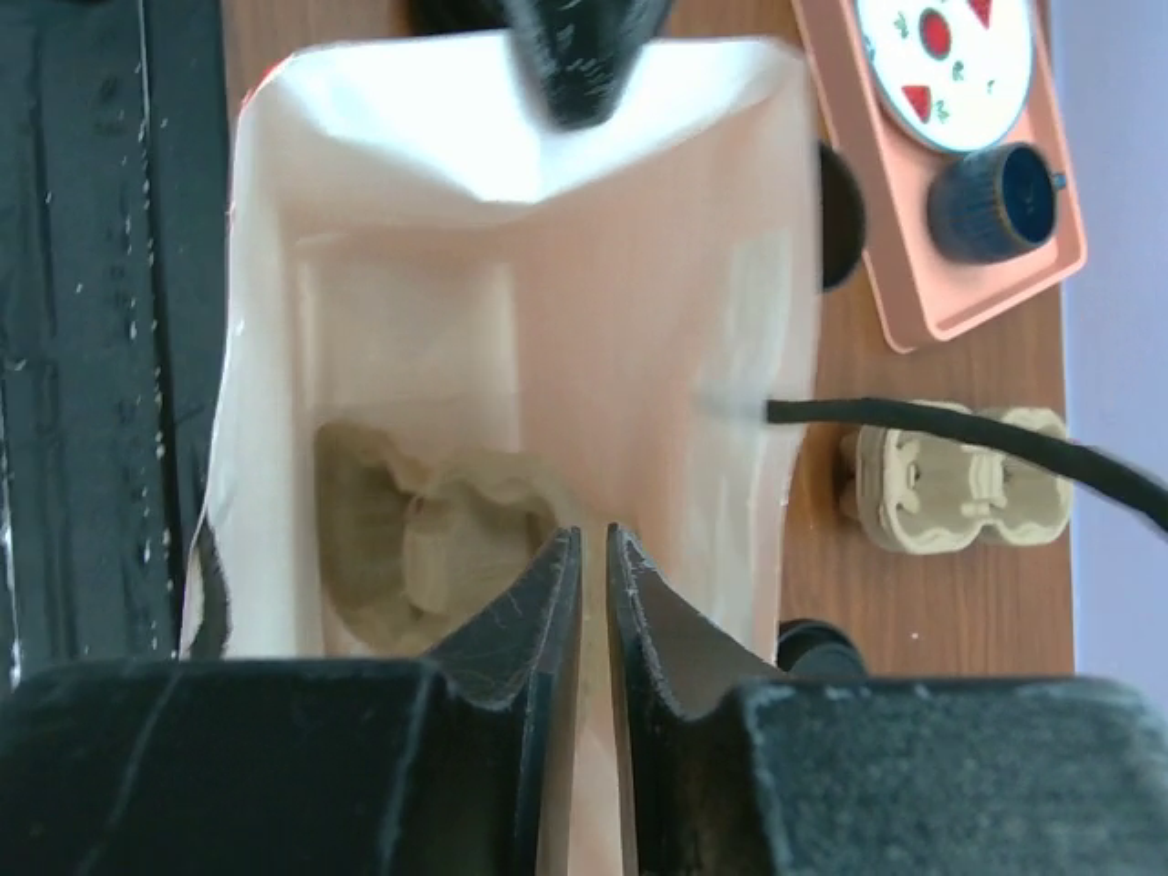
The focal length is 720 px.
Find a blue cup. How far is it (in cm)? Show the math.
Pixel: (995, 199)
Edge pixels: (927, 223), (1063, 186)
Size in the image = sqrt((1063 - 927)^2 + (223 - 186)^2) = 141 px
Real size ≈ 10.5 cm
Distance from the camera = focal length * real size / size in the image = 720 * 10.5 / 141 = 53.6 cm
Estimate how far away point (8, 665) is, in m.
0.314
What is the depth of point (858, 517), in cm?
52.9
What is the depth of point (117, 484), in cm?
33.5
